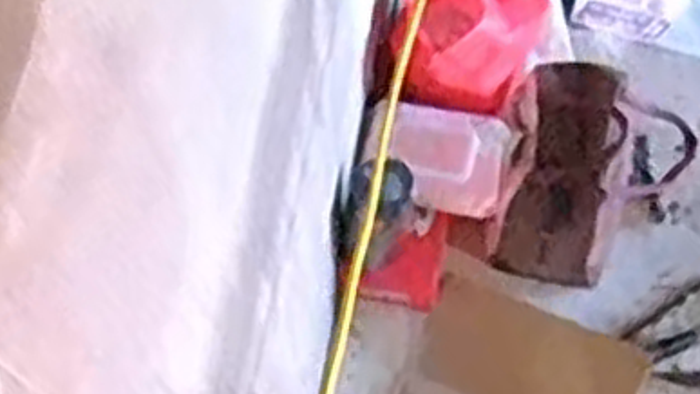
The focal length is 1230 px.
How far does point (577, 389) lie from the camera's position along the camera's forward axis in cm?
132.1

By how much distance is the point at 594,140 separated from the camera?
1.284m

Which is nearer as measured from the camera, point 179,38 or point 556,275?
point 179,38

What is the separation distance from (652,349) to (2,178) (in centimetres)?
112.2

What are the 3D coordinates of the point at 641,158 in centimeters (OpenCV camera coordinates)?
(32.2, -4.3, 137.4)

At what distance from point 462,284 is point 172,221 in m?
0.833

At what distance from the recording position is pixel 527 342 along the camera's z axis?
1.320 meters

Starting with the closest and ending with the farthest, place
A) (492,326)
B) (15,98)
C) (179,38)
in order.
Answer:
(15,98)
(179,38)
(492,326)

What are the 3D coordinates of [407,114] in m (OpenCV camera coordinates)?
(0.059, -0.084, 1.262)

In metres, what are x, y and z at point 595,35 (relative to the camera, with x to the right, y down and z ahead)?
(0.287, -0.189, 1.449)

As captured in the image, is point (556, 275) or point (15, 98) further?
point (556, 275)

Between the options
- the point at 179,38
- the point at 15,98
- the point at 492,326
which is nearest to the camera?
the point at 15,98

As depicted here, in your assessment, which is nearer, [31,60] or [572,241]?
[31,60]

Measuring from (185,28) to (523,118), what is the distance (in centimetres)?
84.2

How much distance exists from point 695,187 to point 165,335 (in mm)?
961

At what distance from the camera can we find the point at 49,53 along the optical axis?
1.088ft

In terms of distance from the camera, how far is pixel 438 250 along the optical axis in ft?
4.289

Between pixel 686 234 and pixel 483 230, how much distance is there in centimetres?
23.1

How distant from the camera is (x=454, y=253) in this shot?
1.309 metres

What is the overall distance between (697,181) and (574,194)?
17.0 centimetres

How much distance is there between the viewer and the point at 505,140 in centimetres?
127.1

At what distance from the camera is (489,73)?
125.5 centimetres

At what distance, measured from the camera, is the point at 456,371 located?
52.23 inches
